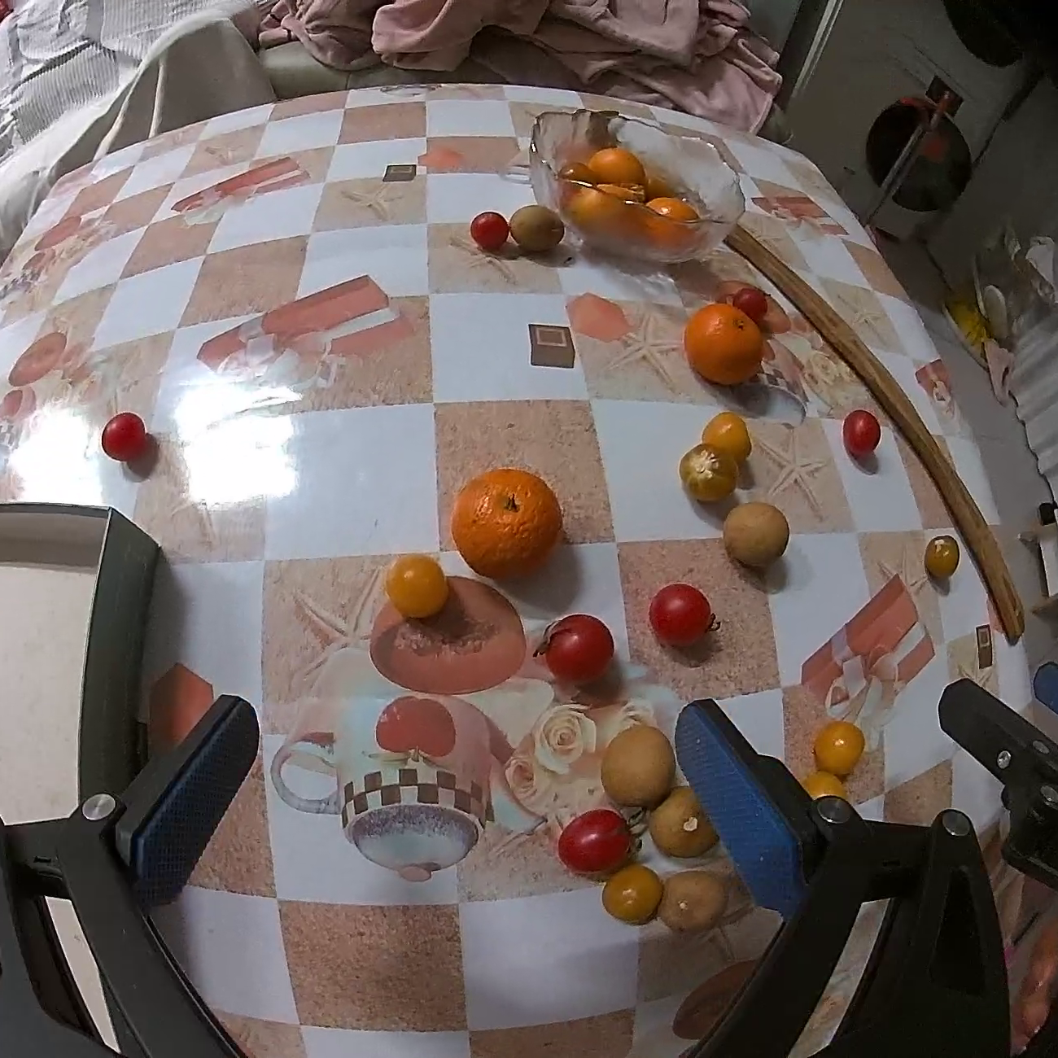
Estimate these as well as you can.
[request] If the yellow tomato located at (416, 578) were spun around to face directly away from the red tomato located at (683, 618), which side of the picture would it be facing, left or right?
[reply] left
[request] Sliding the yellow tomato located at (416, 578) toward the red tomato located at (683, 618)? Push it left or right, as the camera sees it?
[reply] right
